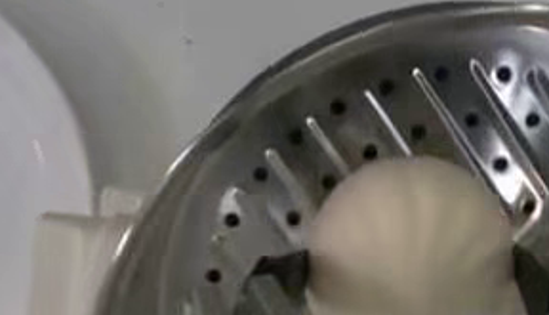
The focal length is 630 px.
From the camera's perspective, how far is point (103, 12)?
0.43 m

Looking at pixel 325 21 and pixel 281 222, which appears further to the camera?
pixel 325 21

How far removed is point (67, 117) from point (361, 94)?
228mm

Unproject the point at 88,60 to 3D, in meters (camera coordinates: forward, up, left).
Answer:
(0.439, 0.064, 0.118)

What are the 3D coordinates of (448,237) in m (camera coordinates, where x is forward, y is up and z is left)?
(0.224, -0.029, -0.064)

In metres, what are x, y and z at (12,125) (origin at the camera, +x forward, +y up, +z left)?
(0.442, 0.022, 0.163)

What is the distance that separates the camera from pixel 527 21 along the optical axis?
0.664 ft

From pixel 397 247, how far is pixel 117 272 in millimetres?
96

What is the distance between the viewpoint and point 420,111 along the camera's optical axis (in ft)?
0.88

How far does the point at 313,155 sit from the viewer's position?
0.914 ft

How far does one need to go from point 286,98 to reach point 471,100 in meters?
0.08

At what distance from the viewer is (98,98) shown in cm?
44.4

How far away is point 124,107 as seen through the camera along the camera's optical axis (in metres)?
0.44

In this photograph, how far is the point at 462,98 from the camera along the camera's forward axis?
0.27m

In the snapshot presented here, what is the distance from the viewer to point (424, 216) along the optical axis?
227 mm

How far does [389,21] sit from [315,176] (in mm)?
97

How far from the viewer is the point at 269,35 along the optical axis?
0.42 m

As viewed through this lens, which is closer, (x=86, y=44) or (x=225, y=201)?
(x=225, y=201)

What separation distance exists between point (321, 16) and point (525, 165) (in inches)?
7.73
